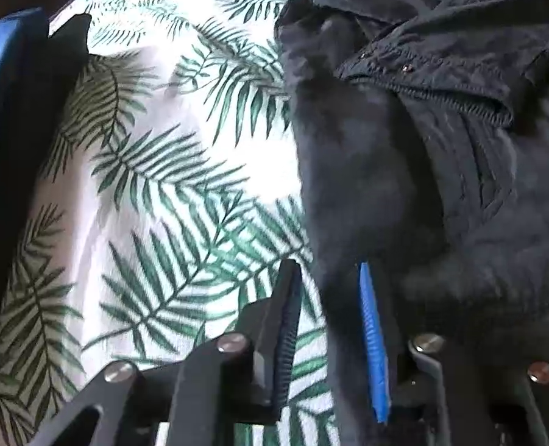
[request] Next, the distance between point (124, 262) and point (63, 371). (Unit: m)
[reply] 0.069 meters.
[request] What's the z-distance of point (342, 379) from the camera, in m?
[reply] 0.130 meters.
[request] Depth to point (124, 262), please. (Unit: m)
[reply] 0.186 meters.
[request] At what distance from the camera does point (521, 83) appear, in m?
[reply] 0.209 meters.
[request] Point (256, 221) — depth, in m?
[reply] 0.194 meters.
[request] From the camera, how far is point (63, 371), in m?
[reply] 0.159 meters.
